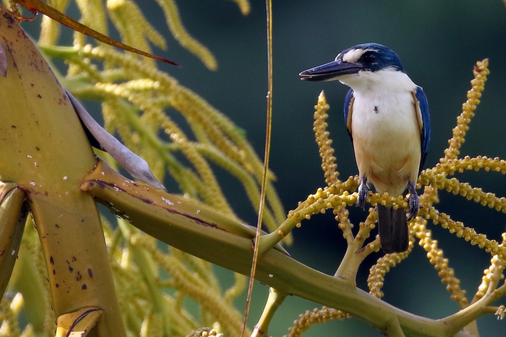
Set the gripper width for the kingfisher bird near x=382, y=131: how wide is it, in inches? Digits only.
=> 2.6
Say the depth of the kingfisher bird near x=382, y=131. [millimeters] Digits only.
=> 812
